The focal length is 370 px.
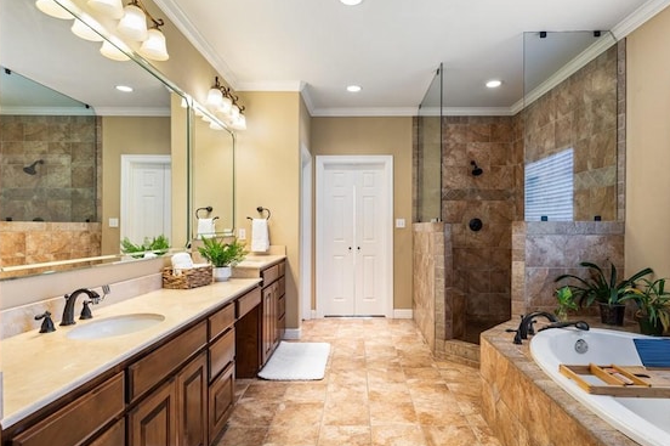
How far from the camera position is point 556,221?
269cm

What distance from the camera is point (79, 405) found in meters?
0.98

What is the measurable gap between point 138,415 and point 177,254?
1288 millimetres

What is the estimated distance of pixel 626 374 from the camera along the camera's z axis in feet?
5.25

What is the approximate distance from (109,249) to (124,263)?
14 centimetres

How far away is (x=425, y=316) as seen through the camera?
3705 mm

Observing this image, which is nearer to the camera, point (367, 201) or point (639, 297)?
point (639, 297)

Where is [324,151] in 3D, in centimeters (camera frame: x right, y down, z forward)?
(-12, -90, 463)

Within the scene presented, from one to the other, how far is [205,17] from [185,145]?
89 cm

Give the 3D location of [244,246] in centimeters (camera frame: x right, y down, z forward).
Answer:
(-90, 23, 374)

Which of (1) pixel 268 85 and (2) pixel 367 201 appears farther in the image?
(2) pixel 367 201

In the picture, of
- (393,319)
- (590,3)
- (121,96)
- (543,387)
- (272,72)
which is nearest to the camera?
(543,387)

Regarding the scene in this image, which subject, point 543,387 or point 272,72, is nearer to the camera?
point 543,387

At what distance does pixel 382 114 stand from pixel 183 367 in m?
3.81

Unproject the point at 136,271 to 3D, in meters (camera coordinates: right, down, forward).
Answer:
(-1.14, 0.28, 2.16)

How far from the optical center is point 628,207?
99.2 inches

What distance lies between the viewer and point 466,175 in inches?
174

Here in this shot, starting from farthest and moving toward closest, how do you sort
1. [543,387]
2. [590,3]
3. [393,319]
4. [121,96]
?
[393,319], [590,3], [121,96], [543,387]

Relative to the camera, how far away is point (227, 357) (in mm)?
2080

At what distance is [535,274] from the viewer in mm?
2648

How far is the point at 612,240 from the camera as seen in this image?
2.57 meters

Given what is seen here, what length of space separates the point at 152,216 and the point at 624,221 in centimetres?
322

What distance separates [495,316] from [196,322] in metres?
3.66
